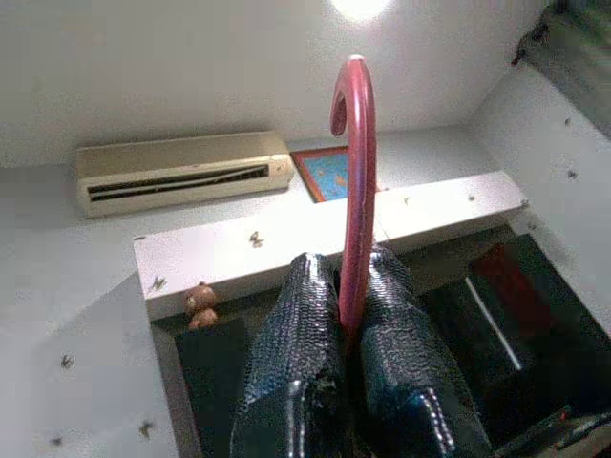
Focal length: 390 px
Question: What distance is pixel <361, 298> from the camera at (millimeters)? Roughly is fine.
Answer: 69 millimeters

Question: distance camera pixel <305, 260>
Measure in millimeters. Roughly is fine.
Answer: 83 millimeters

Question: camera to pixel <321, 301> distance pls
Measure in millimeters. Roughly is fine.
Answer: 69 millimeters

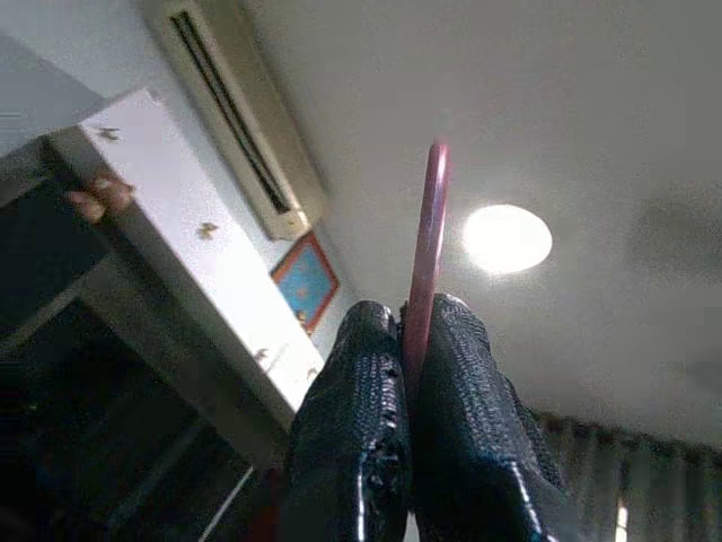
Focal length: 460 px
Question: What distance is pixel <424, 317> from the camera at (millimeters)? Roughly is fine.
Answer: 70 millimeters

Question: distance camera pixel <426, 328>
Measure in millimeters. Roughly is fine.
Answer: 72 millimeters

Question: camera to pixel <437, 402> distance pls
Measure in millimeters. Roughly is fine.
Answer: 65 millimeters

